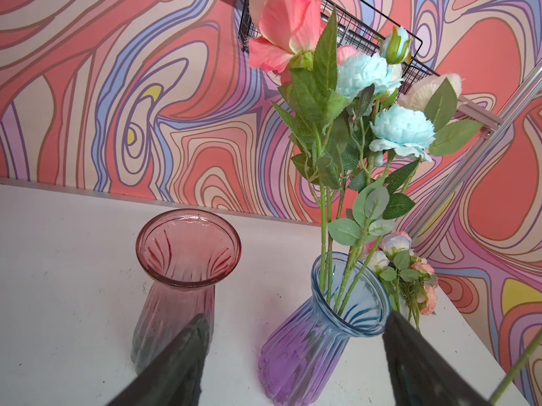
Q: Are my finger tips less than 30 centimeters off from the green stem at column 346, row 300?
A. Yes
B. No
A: A. Yes
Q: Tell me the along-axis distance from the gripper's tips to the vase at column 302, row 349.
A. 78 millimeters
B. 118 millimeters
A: B. 118 millimeters
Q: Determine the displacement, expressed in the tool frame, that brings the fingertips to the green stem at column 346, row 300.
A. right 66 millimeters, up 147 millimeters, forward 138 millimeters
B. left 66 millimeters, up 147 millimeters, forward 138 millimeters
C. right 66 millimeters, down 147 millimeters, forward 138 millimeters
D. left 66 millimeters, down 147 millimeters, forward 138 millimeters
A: C. right 66 millimeters, down 147 millimeters, forward 138 millimeters
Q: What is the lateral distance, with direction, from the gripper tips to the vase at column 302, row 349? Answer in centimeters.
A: right 1.3 centimeters
